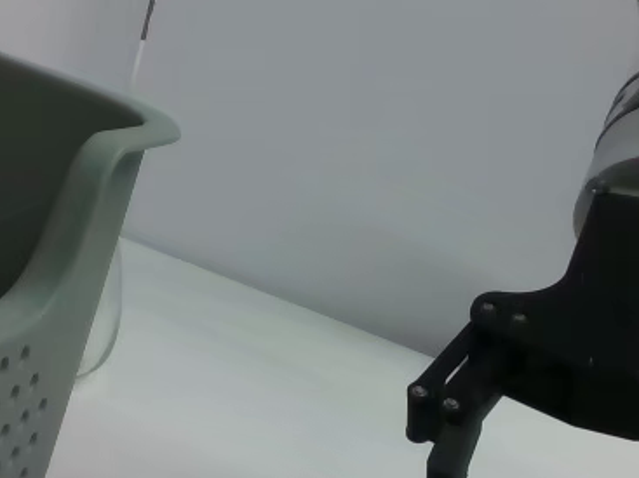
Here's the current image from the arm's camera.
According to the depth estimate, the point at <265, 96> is 32 in from the camera.
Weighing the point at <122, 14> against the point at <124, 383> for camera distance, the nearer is the point at <124, 383>.
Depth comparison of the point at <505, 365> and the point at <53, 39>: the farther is the point at <53, 39>.
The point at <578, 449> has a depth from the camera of 28 in.
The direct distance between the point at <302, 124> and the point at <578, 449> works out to 12 in.
